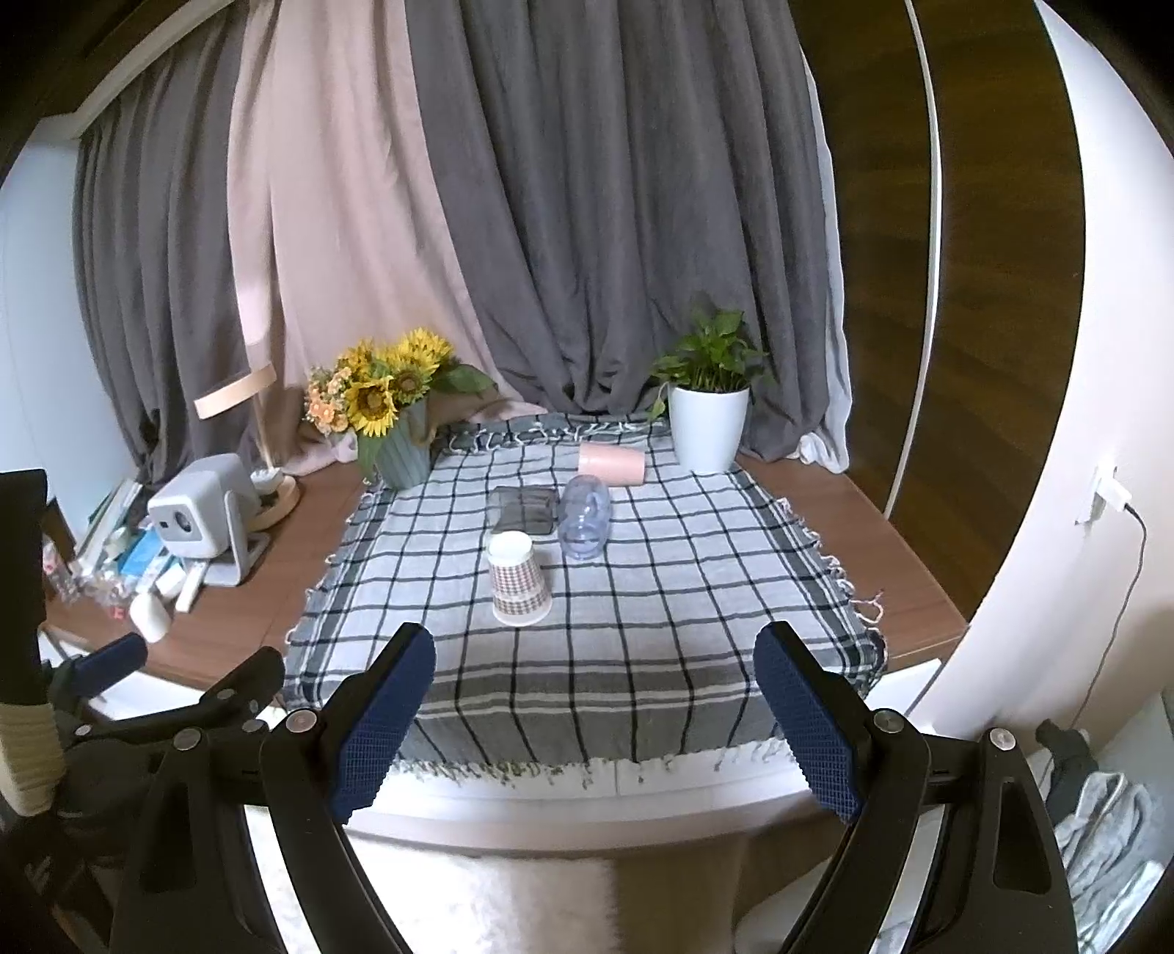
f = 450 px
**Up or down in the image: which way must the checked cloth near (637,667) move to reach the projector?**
Up

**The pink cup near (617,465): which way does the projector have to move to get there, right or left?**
Right

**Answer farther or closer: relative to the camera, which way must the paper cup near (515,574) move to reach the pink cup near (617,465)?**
Farther

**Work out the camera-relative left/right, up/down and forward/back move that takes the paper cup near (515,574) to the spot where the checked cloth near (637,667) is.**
Right by 0.130m, then down by 0.094m, then back by 0.028m

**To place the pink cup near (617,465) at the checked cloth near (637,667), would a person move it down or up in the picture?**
Down

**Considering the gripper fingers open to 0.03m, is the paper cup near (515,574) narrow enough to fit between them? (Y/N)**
N

